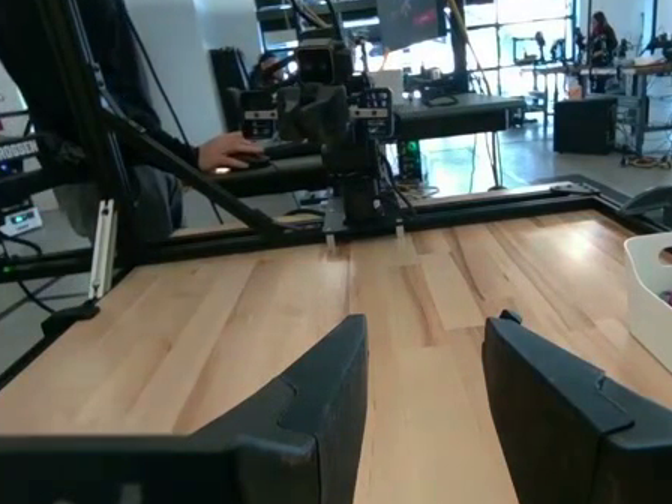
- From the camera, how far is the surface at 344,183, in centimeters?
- It's about 73.8 cm away.
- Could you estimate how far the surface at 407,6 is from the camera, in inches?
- Roughly 42.9 in.
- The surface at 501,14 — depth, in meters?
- Roughly 4.347 m from the viewpoint.
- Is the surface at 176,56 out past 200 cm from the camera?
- yep
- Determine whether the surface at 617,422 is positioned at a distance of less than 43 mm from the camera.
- nope
